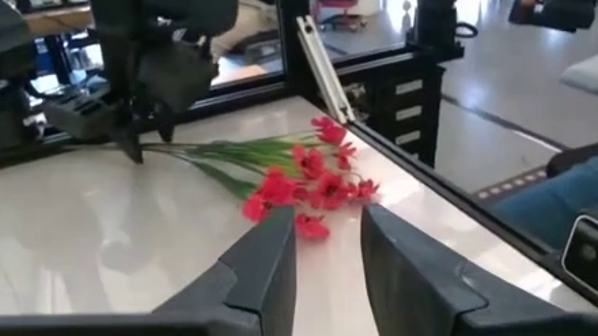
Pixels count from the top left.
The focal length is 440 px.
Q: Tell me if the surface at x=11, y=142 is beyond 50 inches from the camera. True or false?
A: false
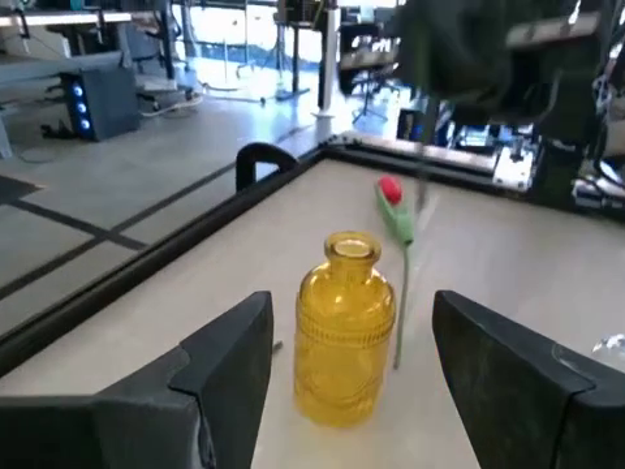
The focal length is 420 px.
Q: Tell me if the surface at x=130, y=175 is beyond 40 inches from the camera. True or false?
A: true
